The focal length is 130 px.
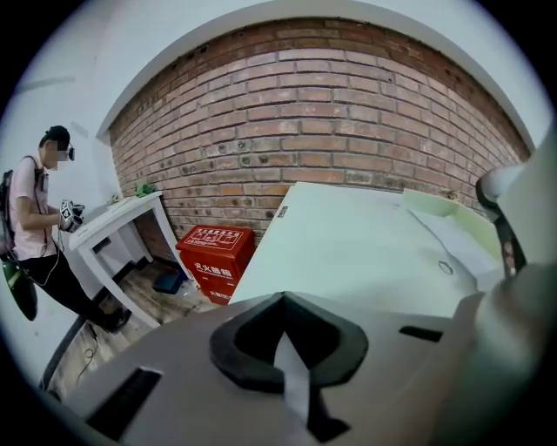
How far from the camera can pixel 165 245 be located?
2.946 ft

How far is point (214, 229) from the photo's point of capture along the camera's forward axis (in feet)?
2.048

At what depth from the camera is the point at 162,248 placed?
37.31 inches

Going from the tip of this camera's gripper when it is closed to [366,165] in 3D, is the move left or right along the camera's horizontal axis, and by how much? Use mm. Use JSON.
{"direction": "right", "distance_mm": 308}

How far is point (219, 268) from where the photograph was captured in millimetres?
535

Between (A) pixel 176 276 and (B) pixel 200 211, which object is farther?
(A) pixel 176 276

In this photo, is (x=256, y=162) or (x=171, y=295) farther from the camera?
(x=171, y=295)

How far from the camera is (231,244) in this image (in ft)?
1.752

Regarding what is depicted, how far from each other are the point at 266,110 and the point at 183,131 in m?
0.418

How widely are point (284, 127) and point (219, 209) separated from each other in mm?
471

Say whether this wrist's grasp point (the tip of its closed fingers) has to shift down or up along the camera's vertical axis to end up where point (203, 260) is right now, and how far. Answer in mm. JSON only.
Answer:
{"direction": "down", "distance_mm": 105}

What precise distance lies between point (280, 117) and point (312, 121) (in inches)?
4.40

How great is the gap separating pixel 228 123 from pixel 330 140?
0.397m

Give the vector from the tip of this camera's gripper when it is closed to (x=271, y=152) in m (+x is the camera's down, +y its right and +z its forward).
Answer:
(-0.327, -0.043, 0.348)

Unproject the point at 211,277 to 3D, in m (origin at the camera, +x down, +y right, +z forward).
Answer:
(0.266, -0.356, 0.594)

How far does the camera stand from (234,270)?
51.9cm

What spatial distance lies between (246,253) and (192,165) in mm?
502

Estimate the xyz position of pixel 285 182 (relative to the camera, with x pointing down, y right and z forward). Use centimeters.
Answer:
(-17.0, 1.8, 50.6)

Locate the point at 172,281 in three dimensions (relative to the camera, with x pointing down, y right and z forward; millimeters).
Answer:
(456, -872, 830)

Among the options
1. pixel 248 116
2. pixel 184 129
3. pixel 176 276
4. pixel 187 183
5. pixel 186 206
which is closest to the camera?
pixel 248 116

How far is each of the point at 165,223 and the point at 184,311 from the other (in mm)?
605

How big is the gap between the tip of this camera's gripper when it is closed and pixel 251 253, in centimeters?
55.7

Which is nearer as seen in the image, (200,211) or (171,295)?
(200,211)

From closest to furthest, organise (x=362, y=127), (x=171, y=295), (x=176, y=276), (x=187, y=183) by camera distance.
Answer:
(x=362, y=127), (x=187, y=183), (x=171, y=295), (x=176, y=276)

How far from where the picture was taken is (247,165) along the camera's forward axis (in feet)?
1.626

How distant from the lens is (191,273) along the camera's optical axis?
0.637 m

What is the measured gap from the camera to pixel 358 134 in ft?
1.208
